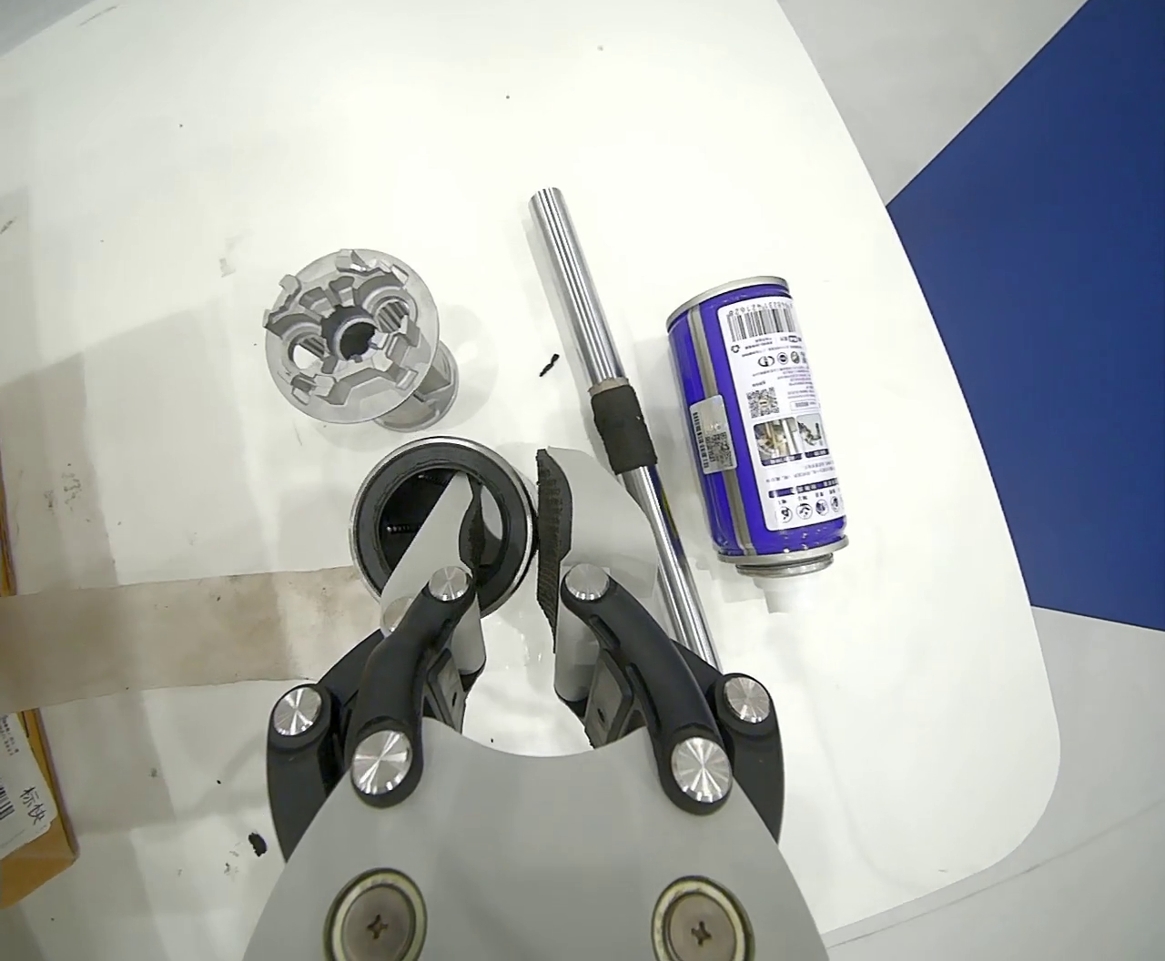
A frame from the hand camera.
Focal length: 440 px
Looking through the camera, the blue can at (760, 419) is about 136 millimetres away.
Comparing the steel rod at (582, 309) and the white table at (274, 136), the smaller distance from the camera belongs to the steel rod.
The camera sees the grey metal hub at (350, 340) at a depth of 147 millimetres.
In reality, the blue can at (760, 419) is 43 millimetres wide.
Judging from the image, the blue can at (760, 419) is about 96 millimetres long.
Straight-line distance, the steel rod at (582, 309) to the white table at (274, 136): 181 millimetres.
